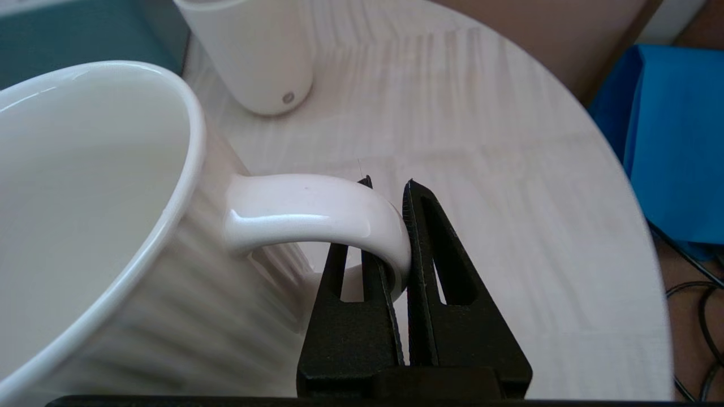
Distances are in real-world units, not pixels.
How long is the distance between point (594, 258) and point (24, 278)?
0.857 ft

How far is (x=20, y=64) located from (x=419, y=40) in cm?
34.8

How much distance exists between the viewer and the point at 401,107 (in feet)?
0.977

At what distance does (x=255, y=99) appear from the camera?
0.941 ft

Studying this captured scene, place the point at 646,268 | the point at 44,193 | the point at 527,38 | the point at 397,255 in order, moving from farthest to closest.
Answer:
1. the point at 527,38
2. the point at 646,268
3. the point at 44,193
4. the point at 397,255

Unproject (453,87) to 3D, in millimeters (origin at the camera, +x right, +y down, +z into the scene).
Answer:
(76, -97, 302)

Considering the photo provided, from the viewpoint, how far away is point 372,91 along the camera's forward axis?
1.022ft

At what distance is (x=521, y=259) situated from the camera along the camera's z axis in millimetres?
217

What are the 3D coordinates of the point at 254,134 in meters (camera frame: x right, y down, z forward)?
(-0.089, -0.058, 0.298)

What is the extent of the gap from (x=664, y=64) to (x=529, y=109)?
12.48 inches

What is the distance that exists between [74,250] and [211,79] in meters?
0.258

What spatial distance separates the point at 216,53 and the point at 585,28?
1.666ft

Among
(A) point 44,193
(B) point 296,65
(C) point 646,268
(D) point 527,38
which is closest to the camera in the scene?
(A) point 44,193

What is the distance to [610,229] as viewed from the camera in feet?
0.719

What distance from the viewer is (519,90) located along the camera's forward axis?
291mm

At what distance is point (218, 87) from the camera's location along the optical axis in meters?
0.334

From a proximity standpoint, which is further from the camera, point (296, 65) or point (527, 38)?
point (527, 38)

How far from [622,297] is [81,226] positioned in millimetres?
254

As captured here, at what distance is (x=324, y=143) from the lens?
11.28 inches

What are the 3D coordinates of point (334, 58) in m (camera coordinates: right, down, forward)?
(-0.027, -0.137, 0.341)

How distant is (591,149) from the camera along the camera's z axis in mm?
252

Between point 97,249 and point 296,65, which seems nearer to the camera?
point 97,249

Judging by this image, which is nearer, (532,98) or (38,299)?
(38,299)
